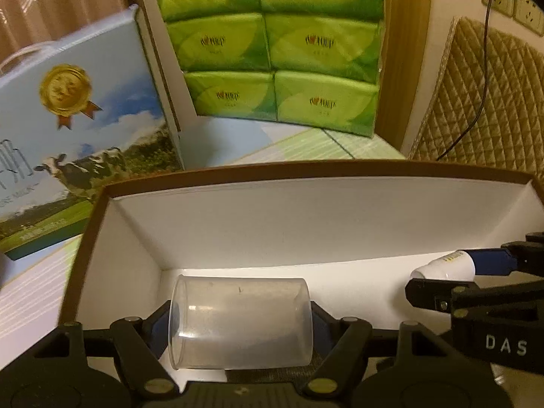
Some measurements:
How long is the frosted plastic cup located at 224,322 in actual size in centimeters?
around 6.7 centimetres
Determine whether the frosted plastic cup located at 224,322 or the green tissue pack located at 220,93 is closer to the camera.
That would be the frosted plastic cup.
